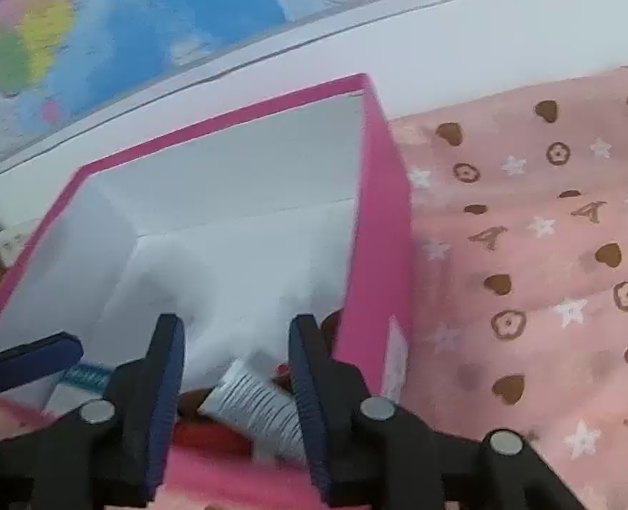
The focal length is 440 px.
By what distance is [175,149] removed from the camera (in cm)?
34.1

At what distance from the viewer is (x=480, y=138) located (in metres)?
0.299

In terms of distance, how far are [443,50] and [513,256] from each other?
0.152 meters

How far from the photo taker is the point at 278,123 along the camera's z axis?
1.009ft

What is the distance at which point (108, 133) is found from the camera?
39.2 centimetres

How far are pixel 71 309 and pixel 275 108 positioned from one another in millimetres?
254

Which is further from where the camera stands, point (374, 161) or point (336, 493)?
point (374, 161)

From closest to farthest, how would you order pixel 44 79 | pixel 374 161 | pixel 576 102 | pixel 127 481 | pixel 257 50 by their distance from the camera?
1. pixel 127 481
2. pixel 374 161
3. pixel 576 102
4. pixel 257 50
5. pixel 44 79

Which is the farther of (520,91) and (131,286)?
(131,286)

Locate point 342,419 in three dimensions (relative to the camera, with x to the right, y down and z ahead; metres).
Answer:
(0.006, 0.032, 0.081)

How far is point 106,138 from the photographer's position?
1.298 feet

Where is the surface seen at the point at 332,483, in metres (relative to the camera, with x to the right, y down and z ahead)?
(0.005, 0.039, 0.069)

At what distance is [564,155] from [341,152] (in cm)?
17.8

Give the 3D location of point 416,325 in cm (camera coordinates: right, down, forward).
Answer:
(6.3, 4.3, 26.3)

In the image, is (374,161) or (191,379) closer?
(374,161)

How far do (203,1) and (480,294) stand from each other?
11.07 inches

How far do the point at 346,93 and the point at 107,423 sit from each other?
257 millimetres

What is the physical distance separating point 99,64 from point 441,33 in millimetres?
290

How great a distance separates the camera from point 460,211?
317mm

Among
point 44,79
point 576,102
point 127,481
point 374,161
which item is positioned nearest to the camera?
point 127,481

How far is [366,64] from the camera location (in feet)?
1.000

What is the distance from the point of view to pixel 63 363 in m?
0.171

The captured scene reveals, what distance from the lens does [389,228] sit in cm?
23.9
